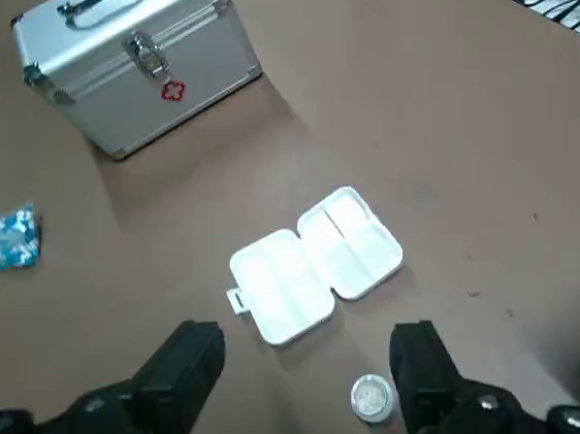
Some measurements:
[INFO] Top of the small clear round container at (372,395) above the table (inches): 2
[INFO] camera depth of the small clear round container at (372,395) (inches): 12
